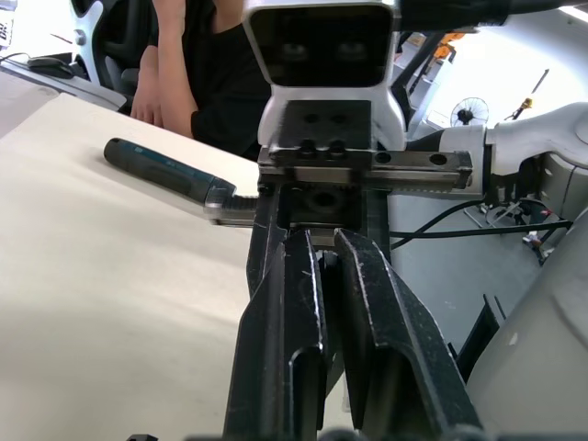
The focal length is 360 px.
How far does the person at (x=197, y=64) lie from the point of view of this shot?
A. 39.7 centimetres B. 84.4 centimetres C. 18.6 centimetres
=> B.
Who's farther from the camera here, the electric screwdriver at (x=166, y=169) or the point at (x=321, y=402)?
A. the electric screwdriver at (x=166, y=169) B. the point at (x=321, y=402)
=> A.
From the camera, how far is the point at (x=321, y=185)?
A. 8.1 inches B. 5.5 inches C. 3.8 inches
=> B.
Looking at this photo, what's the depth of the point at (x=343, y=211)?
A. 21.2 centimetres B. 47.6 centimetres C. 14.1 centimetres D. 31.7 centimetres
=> C.
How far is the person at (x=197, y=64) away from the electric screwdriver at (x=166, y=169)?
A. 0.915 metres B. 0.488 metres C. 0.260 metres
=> B.
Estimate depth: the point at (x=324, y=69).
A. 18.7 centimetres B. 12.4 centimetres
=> B.
